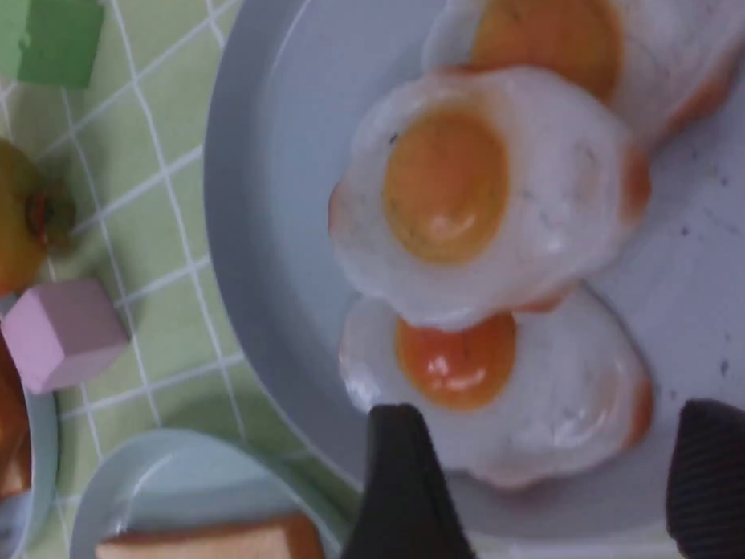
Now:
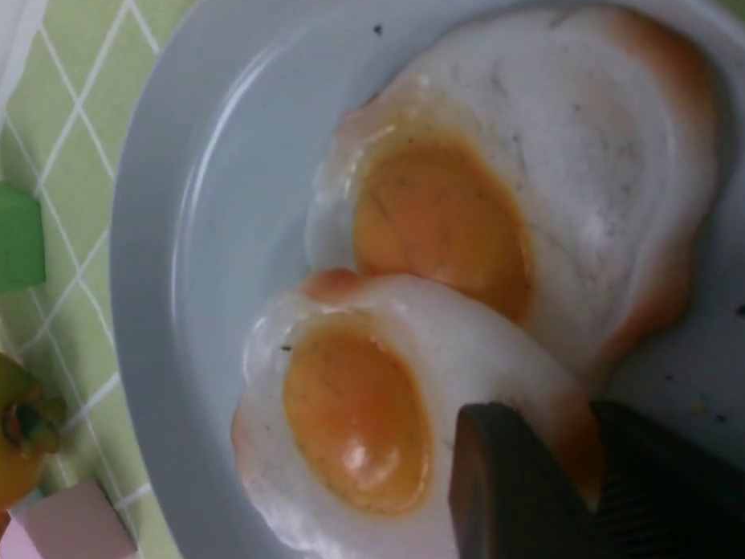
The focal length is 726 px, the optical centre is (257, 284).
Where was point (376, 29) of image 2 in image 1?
out of view
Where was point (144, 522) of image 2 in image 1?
[146, 315]
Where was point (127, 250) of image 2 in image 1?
[235, 37]
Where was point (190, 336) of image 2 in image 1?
[262, 130]
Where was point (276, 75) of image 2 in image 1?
out of view
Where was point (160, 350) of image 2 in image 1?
[234, 136]
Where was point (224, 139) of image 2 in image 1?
out of view
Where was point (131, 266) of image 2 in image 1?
[233, 53]
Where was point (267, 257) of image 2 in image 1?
[362, 61]
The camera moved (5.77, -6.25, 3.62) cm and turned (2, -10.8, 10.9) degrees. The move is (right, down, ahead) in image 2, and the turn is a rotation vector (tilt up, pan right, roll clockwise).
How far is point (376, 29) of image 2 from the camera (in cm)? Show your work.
Match in image 1: out of view, so can't triangulate
Estimated depth ≈ 13.6 cm
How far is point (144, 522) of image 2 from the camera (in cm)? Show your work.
Match in image 1: (146, 315)
Lens distortion: small
Without the rotation = (146, 315) rotated by (-2, 10.8, -10.9) degrees = (293, 347)
Disparity in y = 347 - 522 = -175 px
Pixels from centre = 347 - 284 = 63 px
Depth = (focal length * move down - pixels from centre * move ahead) / disparity = (726 * (-6.25) - 63 * 3.62) / (-175) = (-4537.5 - 228.06) / (-175) = -4765.56 / (-175) = 27.2 cm
